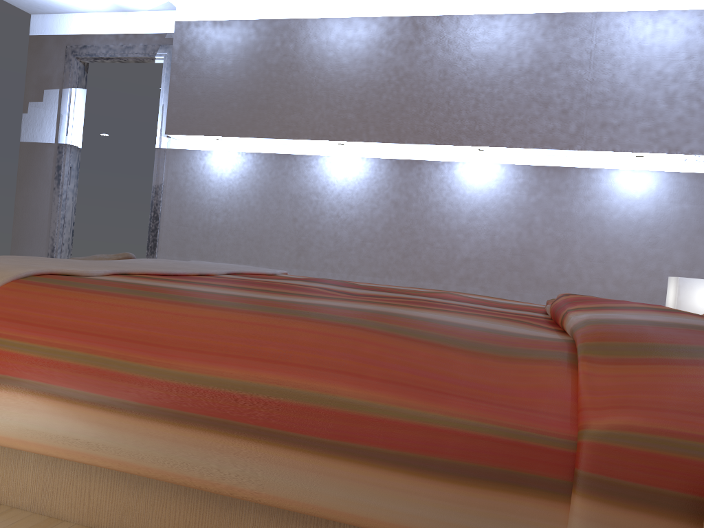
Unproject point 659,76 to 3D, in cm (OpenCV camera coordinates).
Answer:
(179, -109, 355)

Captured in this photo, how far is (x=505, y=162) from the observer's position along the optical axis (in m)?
4.01

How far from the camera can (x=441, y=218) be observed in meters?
4.12

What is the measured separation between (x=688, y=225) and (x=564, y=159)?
0.83 metres

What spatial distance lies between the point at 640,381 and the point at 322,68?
11.8 ft

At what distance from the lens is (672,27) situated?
11.6 feet

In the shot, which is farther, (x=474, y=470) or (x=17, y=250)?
(x=17, y=250)

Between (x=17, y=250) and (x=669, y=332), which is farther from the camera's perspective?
(x=17, y=250)

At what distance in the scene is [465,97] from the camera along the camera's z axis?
12.7 feet

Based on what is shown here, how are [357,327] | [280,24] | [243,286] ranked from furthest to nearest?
[280,24] > [243,286] > [357,327]

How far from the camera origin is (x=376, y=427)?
1042 mm

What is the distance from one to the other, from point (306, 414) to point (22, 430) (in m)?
0.61

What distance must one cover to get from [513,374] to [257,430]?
466 mm

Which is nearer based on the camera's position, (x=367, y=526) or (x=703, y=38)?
(x=367, y=526)

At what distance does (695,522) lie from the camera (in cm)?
87

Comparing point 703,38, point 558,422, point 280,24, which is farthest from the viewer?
point 280,24

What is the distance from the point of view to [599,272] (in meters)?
3.83

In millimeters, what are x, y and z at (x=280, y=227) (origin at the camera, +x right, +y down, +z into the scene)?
(-525, -269, 4453)

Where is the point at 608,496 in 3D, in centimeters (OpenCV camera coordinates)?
(38, 35, 92)

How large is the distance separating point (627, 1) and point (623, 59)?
344mm

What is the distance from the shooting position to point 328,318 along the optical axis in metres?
1.24

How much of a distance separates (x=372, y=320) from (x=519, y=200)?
2978 millimetres

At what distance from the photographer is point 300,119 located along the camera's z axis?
4181mm
